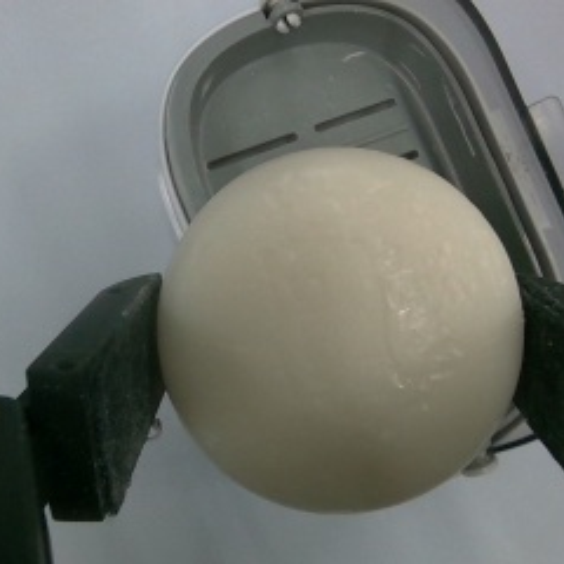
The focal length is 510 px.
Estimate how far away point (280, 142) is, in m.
0.145
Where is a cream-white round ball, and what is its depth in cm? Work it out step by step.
Location: (339, 306)
Edge pixels: (158, 330), (520, 330)
Size in the image = 520 - 158 = 362 px
Actual size ≈ 6.0 cm
Depth = focal length × actual size / size in the image = 510 × 6.0 / 362 = 8.5 cm
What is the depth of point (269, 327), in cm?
7.9
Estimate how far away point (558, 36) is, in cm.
17.3
